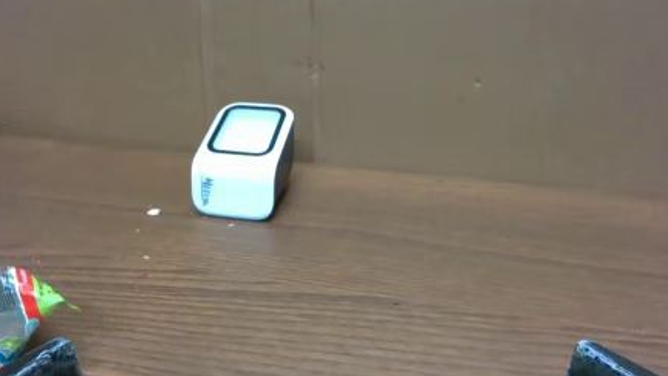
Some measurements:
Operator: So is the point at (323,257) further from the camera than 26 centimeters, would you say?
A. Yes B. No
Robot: A
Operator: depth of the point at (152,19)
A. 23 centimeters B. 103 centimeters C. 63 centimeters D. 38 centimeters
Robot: C
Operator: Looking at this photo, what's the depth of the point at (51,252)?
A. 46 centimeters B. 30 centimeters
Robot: A
